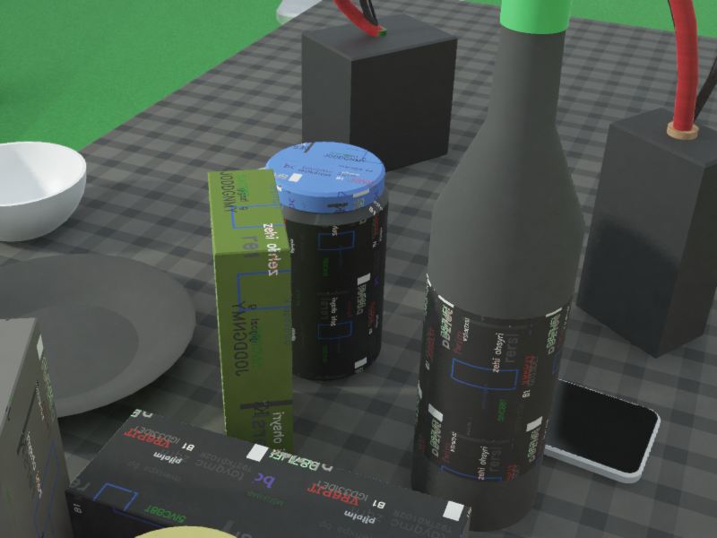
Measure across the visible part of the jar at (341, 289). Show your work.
Real size ~ 15.9 cm
Edge pixels: (322, 142), (352, 374)
Size in pixels = sqrt((352 - 322)**2 + (374 - 142)**2) = 234 px
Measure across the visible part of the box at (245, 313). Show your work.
Real size ~ 3.8 cm
Edge pixels: (217, 315), (290, 310)
Size in pixels = sqrt((290 - 217)**2 + (315 - 310)**2) = 73 px
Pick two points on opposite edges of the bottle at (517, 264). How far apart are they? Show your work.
Real size ~ 7.4 cm
Edge pixels: (428, 257), (577, 270)
Size in pixels = sqrt((577 - 428)**2 + (270 - 257)**2) = 150 px
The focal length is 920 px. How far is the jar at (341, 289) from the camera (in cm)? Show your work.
Depth = focal length * real size / size in pixels = 920 * 15.9 / 234 = 62.5 cm
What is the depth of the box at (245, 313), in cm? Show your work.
Depth = focal length * real size / size in pixels = 920 * 3.8 / 73 = 47.9 cm
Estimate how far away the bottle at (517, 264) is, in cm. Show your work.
Depth = focal length * real size / size in pixels = 920 * 7.4 / 150 = 45.4 cm
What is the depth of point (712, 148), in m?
0.60
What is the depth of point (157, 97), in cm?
288.2
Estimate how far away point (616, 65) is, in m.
1.19
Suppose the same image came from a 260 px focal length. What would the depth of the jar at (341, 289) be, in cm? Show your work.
Depth = focal length * real size / size in pixels = 260 * 15.9 / 234 = 17.7 cm
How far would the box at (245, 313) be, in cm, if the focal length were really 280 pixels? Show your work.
Depth = focal length * real size / size in pixels = 280 * 3.8 / 73 = 14.6 cm
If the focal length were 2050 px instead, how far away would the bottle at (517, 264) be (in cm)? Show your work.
Depth = focal length * real size / size in pixels = 2050 * 7.4 / 150 = 101.1 cm
